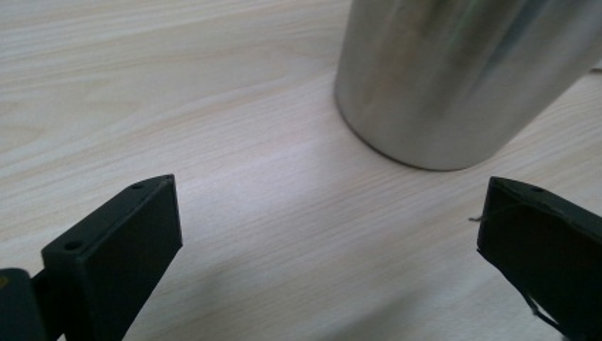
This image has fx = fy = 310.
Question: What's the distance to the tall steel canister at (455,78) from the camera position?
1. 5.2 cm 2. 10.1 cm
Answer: 2.

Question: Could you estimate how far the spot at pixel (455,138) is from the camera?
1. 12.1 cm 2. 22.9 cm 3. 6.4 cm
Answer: 1.

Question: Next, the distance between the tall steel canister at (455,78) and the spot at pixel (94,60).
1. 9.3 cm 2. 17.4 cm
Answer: 2.

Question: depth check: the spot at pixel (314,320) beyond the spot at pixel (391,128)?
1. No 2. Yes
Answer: 1.

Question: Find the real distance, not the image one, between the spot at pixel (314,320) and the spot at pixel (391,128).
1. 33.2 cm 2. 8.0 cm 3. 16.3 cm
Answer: 2.

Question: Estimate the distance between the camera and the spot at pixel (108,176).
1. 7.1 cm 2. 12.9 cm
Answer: 2.

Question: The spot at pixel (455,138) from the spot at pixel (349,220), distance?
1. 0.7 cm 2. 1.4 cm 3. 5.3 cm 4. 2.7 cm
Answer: 3.

